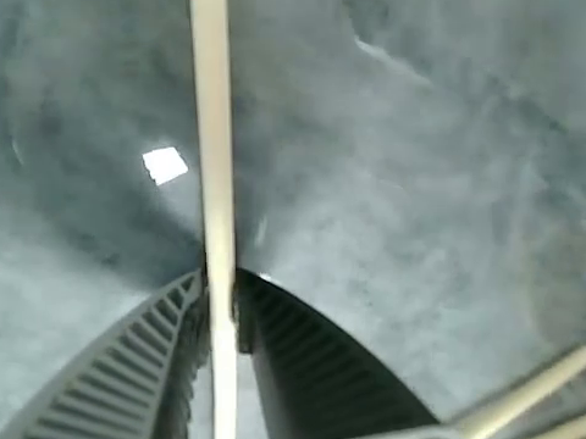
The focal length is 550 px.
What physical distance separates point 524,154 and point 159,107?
7.7 centimetres

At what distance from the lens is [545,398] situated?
7.18 inches

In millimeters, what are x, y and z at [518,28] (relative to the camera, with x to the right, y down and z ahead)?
(40, -34, 101)

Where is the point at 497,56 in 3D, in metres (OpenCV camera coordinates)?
(0.037, -0.030, 0.103)

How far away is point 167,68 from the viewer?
0.087 m

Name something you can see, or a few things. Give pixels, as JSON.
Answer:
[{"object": "chopstick", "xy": [210, 121]}]

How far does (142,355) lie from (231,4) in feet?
0.201

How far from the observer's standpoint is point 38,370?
11.8 centimetres

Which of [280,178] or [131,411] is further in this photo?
[280,178]

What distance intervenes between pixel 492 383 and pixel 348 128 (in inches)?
4.11

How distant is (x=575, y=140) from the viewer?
0.121 metres

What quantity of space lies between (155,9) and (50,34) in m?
0.016

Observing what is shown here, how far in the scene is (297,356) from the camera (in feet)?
0.329

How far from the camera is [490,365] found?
16.4 cm

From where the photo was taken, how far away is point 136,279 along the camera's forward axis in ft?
0.364

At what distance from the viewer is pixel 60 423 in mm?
82

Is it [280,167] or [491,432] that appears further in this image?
[491,432]

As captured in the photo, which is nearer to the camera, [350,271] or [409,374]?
[350,271]
